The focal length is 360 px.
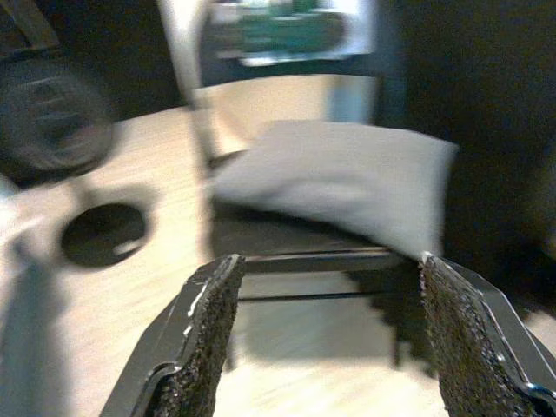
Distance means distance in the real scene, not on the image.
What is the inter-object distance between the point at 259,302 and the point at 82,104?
742 mm

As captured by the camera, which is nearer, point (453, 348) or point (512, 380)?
point (512, 380)

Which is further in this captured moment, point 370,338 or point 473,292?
point 370,338

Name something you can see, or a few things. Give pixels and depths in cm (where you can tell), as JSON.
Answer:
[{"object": "low black chair", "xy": [287, 239]}, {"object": "grey pillow", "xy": [348, 182], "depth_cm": 60.4}]

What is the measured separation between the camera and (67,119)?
0.96 meters

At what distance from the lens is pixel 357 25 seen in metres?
0.69

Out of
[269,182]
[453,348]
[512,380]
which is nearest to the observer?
[512,380]

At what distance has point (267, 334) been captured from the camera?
0.95 metres

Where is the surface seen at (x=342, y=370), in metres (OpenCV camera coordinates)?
(0.158, 0.404, 0.875)

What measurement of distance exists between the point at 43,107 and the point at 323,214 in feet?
2.59

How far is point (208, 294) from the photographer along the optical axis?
8.5 centimetres

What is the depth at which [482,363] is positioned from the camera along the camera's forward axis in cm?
7.3

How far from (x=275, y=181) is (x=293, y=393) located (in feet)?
1.74

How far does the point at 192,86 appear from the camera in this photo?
2.507ft

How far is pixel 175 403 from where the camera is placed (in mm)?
66

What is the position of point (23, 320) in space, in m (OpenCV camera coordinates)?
(-0.638, 0.282, 0.884)

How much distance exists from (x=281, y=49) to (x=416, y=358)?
79.8 cm

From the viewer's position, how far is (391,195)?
0.57 meters
